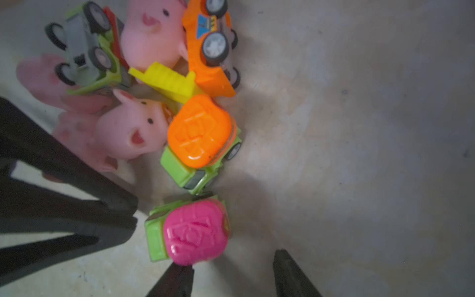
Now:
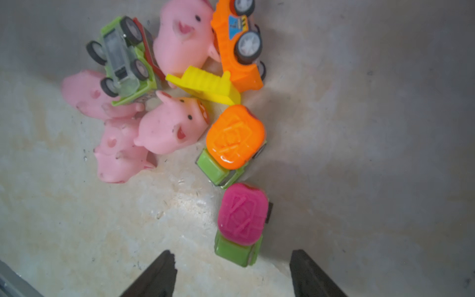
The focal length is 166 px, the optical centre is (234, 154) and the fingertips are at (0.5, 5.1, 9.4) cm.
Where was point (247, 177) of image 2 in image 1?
[211, 189]
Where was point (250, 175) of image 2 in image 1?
[214, 187]
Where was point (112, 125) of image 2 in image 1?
[68, 118]
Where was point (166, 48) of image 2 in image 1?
[131, 40]
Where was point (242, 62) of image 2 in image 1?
[208, 63]
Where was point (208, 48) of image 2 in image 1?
[179, 47]
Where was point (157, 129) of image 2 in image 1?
[113, 130]
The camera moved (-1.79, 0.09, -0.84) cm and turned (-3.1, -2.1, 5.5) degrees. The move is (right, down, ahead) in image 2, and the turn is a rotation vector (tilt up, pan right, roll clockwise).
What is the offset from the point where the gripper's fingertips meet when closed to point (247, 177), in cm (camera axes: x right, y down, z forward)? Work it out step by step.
In image 1: (211, 189)
Lens distortion: small
With the camera's turn undone = (211, 189) rotated by (3.1, 2.1, -5.5) degrees = (220, 181)
Disparity in x = 220 - 247 = -27 px
Pixels from centre = 220 - 234 = -14 px
Depth = (focal length * move right - pixels from centre * move ahead) / disparity = (166 * (-1.79) - (-14) * (-0.84)) / (-27) = (-297.14 - 11.76) / (-27) = -308.9 / (-27) = 11.4 cm
Right of the camera = (x - centre x) * depth / focal length = (247 - 234) * 11.4 / 166 = 0.9 cm
Down from the camera = (y - centre y) * depth / focal length = (177 - 154) * 11.4 / 166 = 1.6 cm
Offset = (right, down, depth) - fingertips = (0.9, 1.6, 11.4) - (0.5, 5.1, 9.4) = (0.4, -3.5, 2.0) cm
If I closed now, would that point be between the fingertips? no
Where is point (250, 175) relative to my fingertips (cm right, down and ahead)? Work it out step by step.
In image 1: (214, 187)
Lens distortion: small
With the camera's turn undone = (214, 187) rotated by (3.1, 2.1, -5.5) degrees = (223, 179)
Disparity in x = 223 - 250 = -27 px
Pixels from centre = 223 - 234 = -11 px
Depth = (focal length * move right - pixels from centre * move ahead) / disparity = (166 * (-1.79) - (-11) * (-0.84)) / (-27) = (-297.14 - 9.24) / (-27) = -306.38 / (-27) = 11.3 cm
Right of the camera = (x - centre x) * depth / focal length = (250 - 234) * 11.3 / 166 = 1.1 cm
Down from the camera = (y - centre y) * depth / focal length = (175 - 154) * 11.3 / 166 = 1.4 cm
Offset = (right, down, depth) - fingertips = (1.1, 1.4, 11.3) - (0.5, 5.1, 9.4) = (0.6, -3.7, 1.9) cm
If I closed now, would that point be between the fingertips? no
